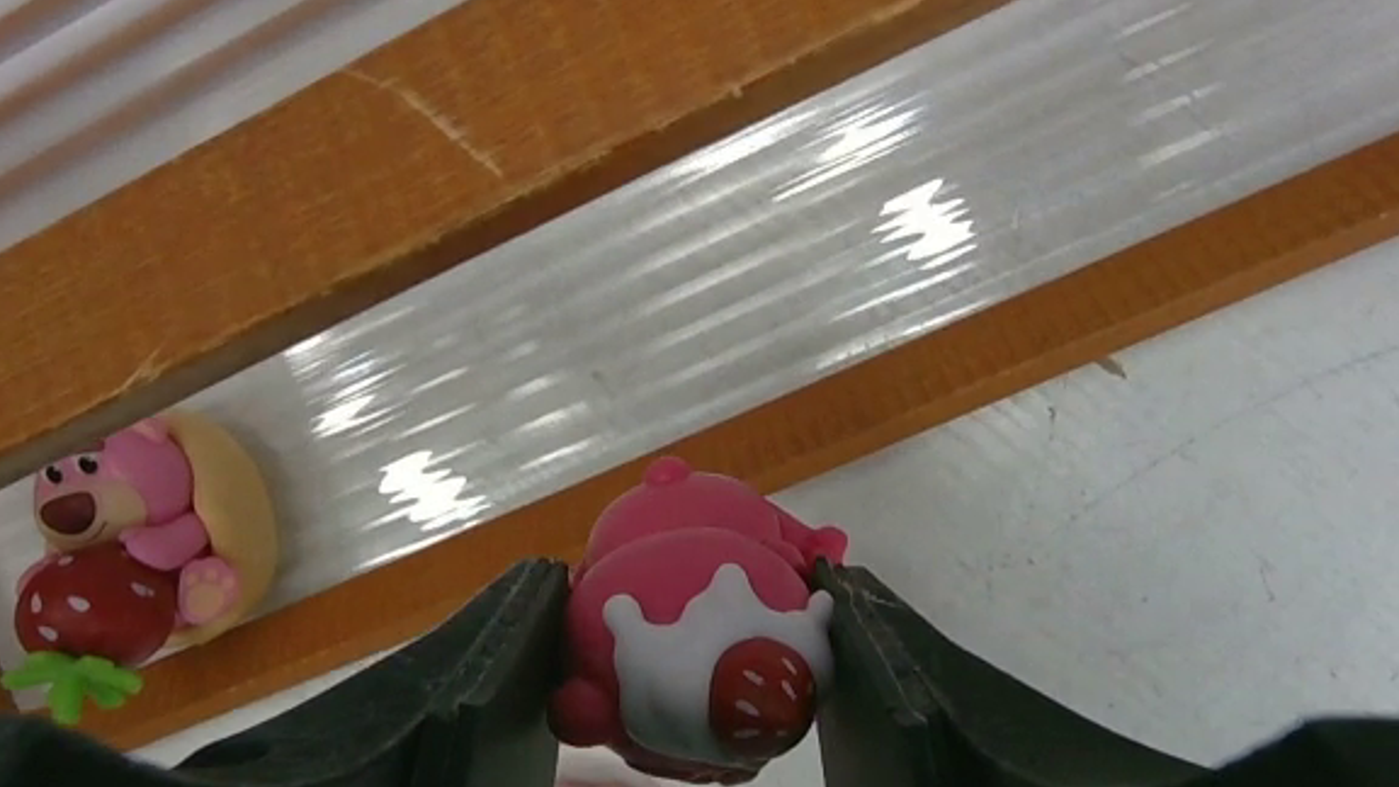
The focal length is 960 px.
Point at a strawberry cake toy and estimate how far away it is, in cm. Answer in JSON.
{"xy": [695, 625], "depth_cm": 11.7}
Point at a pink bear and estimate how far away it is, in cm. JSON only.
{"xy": [125, 489], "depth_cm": 22.5}
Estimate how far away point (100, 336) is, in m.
0.098
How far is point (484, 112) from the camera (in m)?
0.091
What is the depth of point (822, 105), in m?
0.236
